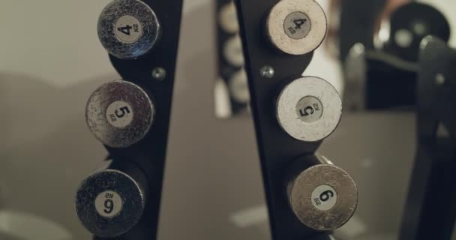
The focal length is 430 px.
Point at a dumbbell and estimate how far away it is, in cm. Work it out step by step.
Pixel: (320, 193)
Endpoints: (295, 161), (345, 223)
Span in the image = sqrt((345 - 295)**2 + (223 - 161)**2) = 80 px
Actual span ~ 9.7 cm
Depth = focal length * actual span / span in the image = 430 * 9.7 / 80 = 52.1 cm
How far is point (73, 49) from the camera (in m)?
0.76
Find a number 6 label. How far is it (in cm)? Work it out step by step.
Pixel: (109, 204)
Endpoints: (95, 200), (121, 207)
Span in the image = sqrt((121 - 95)**2 + (207 - 200)**2) = 27 px
Actual span ~ 3.2 cm
Depth = focal length * actual span / span in the image = 430 * 3.2 / 27 = 51.0 cm
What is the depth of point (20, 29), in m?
0.75
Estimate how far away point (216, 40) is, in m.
0.78
